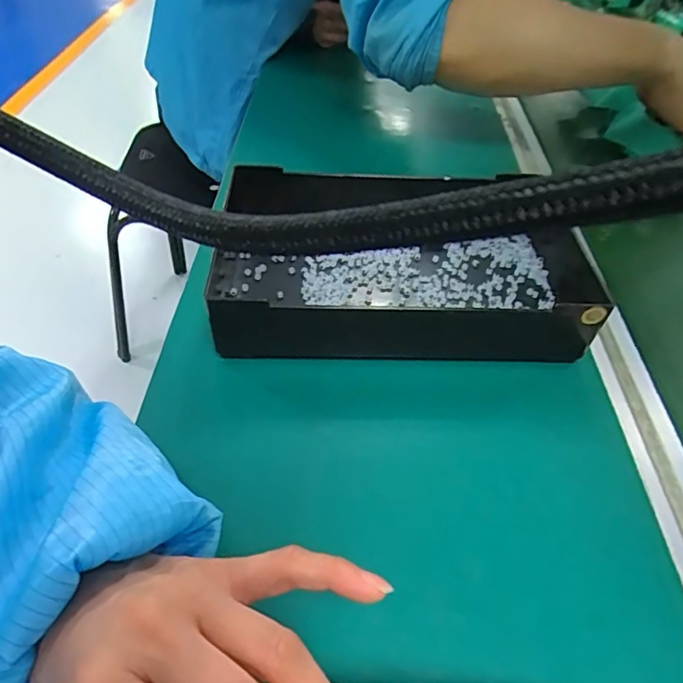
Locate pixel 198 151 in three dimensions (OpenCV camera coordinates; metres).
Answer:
(-0.234, -0.310, 0.844)

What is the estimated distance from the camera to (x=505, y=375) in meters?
0.358

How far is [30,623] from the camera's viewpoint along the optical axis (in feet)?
0.590

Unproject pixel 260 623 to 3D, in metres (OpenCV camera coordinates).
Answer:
(-0.028, 0.097, 0.178)

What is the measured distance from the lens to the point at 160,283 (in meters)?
1.479

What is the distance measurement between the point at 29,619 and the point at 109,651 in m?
0.039

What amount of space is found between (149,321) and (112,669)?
1406 mm

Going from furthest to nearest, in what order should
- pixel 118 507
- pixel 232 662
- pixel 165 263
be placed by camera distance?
pixel 165 263 > pixel 118 507 > pixel 232 662

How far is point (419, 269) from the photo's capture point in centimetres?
41.2

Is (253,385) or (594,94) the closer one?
(253,385)

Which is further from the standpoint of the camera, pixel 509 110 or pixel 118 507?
pixel 509 110

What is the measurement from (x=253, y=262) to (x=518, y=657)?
30.8 centimetres

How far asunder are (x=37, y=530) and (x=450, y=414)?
9.11 inches

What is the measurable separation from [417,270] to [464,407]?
0.125 m

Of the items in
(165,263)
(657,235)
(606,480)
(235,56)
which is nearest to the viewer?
(606,480)

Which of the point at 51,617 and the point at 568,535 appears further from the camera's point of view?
the point at 568,535

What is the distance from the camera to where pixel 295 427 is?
0.320 metres

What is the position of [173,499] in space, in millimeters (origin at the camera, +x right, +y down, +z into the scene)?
(-75, 70, 230)

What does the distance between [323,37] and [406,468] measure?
67.8cm

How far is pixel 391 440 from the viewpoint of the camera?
1.035 ft

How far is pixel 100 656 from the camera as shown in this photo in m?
0.164

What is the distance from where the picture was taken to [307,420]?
12.80 inches

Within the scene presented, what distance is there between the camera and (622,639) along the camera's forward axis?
23.9cm
